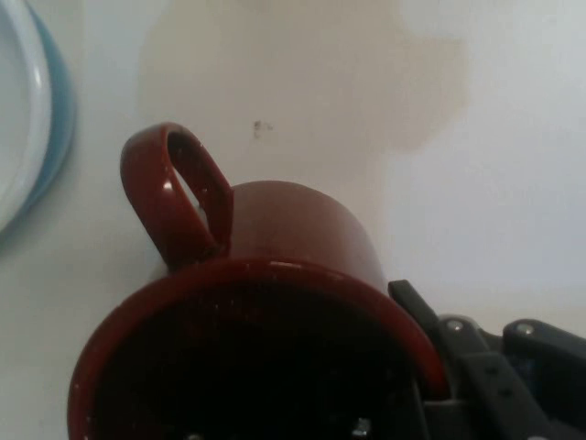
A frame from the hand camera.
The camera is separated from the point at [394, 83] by 27.5 centimeters.
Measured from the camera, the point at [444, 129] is 27.6 centimeters away.
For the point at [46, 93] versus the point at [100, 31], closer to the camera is the point at [46, 93].
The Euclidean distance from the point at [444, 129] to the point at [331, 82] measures 6.1 centimeters.
